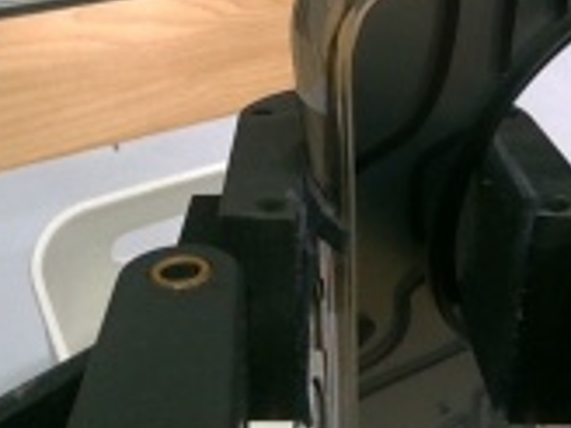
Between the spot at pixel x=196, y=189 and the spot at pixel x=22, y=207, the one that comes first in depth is the spot at pixel x=196, y=189.
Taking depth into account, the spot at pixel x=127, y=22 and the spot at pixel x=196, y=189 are 19.8 cm apart.
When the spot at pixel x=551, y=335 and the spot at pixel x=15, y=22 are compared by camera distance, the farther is the spot at pixel x=15, y=22.
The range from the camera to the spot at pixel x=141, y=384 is 6.0 cm.
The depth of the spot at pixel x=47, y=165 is 33.1 cm.
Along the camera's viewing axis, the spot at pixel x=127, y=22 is 40.0 cm out.
